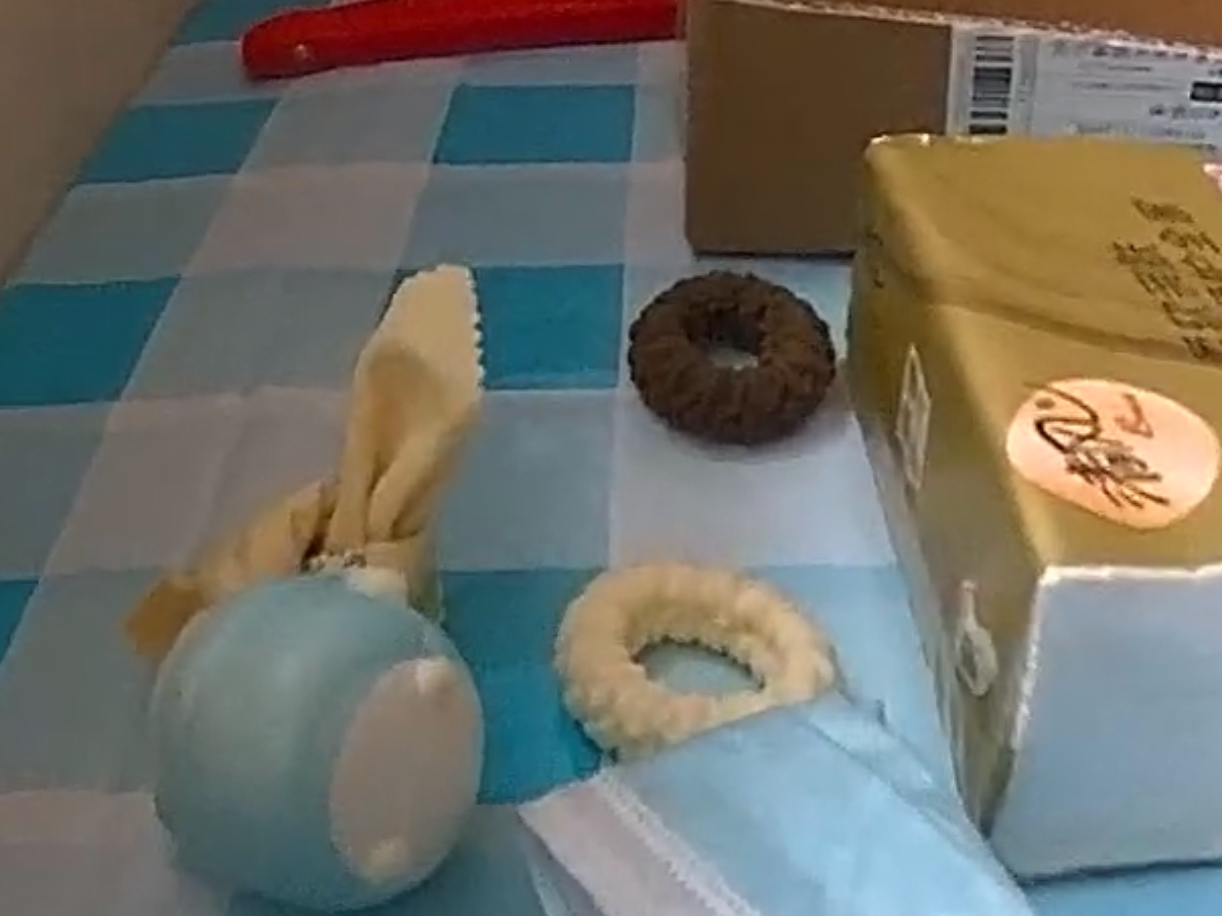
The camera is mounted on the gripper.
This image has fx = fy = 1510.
The cream hair scrunchie at 629,712 and the round blue toy: which is further from the camera? Answer: the cream hair scrunchie
What's the distance between the round blue toy at 313,712 and the cream hair scrunchie at 629,712? Use cm. Answer: approx. 5.8 centimetres
Before I do anything, I need to know how wide the round blue toy is. Use cm. Answer: approx. 4.5 centimetres
